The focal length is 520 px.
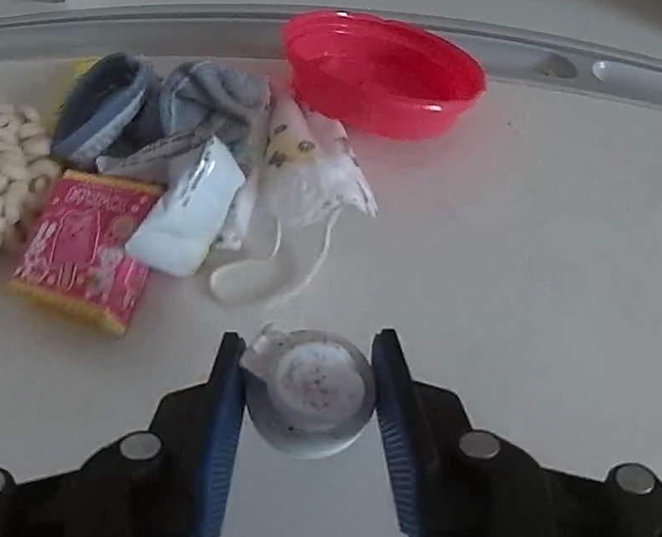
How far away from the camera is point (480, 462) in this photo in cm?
7.7

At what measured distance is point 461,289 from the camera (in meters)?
0.174

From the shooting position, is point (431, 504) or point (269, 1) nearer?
point (431, 504)

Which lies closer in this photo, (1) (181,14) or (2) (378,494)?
(2) (378,494)

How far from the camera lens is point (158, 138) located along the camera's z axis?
0.593 ft

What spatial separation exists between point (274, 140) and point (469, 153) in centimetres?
8.6

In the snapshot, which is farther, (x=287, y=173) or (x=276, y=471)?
(x=287, y=173)

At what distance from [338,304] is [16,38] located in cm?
28.4

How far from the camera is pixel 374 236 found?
0.609 ft

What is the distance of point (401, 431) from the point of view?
88 mm

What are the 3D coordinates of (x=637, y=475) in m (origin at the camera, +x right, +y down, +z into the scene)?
(0.051, 0.036, 0.071)

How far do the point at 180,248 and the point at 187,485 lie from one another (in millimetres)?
99

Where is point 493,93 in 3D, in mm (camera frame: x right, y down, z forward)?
(79, -83, 232)

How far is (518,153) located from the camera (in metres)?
0.210

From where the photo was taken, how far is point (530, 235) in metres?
0.186

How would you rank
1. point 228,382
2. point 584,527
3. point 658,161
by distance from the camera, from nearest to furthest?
1. point 584,527
2. point 228,382
3. point 658,161

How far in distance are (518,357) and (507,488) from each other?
0.095m

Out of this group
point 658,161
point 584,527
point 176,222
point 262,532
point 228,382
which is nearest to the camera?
point 584,527

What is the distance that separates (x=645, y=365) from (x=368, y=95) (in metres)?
0.139

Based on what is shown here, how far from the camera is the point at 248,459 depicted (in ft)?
0.466

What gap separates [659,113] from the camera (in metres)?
0.230

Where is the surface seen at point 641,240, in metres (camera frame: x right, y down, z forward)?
(0.127, -0.009, 0.185)

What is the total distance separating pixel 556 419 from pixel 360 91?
131mm
